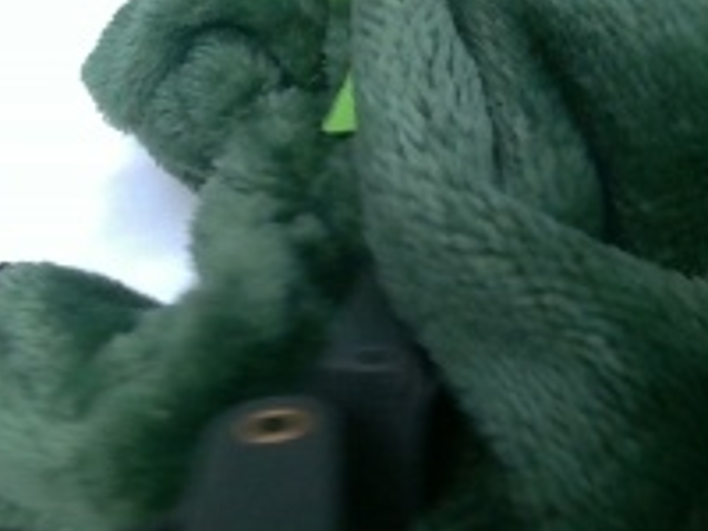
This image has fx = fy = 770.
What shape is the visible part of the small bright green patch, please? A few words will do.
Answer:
Roughly triangular
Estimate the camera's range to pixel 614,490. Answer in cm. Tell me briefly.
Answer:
Close to 7.0 cm.
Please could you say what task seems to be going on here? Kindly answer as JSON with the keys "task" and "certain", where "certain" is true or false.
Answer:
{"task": "possibly grasping or handling a soft, plush green item", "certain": false}
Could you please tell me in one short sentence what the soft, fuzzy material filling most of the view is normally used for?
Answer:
Soft, fuzzy material like this is normally used for warm, cosy things such as blankets or clothing.
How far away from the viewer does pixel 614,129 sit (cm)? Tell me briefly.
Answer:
About 7.3 cm from the camera.
